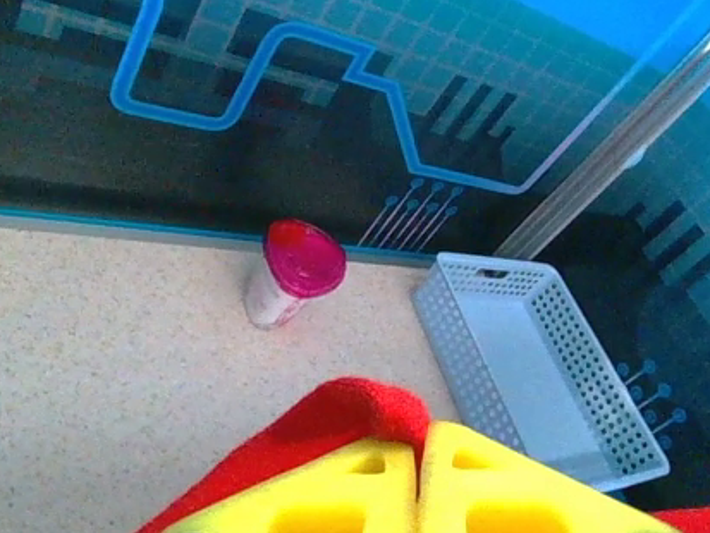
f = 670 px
If you stretched a string from pixel <602, 282> straight to pixel <138, 49>, how long would it be? I need it in m. Just about 0.700m.
From the camera, how far is pixel <138, 49>? I need it in m. 0.616m from the camera.
How long would a straight line from pixel <389, 532> to pixel <416, 526> be? I need it in m. I get 0.003m.
how far away is pixel <336, 251> from the camera in this shot
I need it in m. 0.755m or so.
